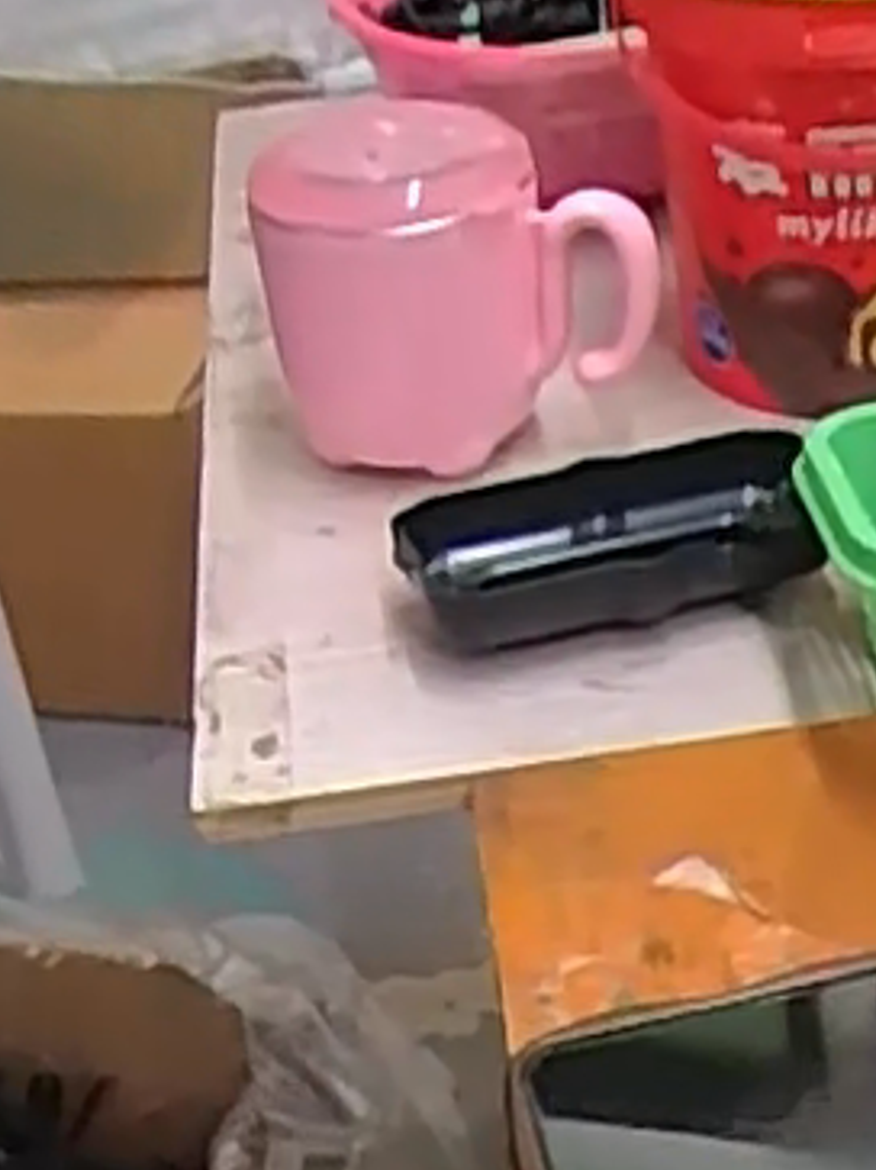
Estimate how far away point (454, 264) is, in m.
0.532
